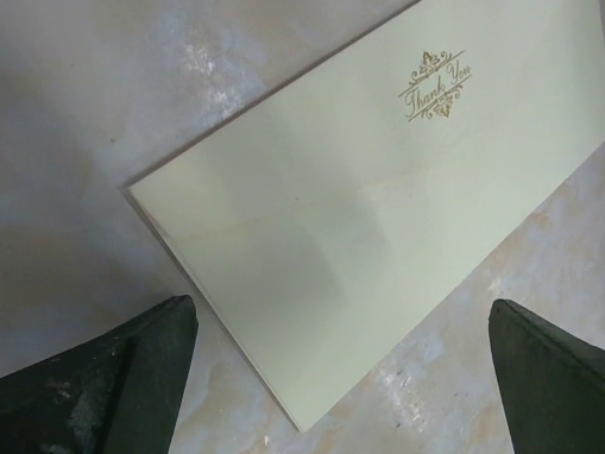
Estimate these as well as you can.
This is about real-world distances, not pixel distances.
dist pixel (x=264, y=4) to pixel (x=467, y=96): 9.0 centimetres
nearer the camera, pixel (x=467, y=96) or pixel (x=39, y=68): Pixel (x=39, y=68)
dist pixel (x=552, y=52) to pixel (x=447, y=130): 7.1 centimetres
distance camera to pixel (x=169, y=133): 14.4 centimetres
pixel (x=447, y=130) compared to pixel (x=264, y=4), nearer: Pixel (x=264, y=4)
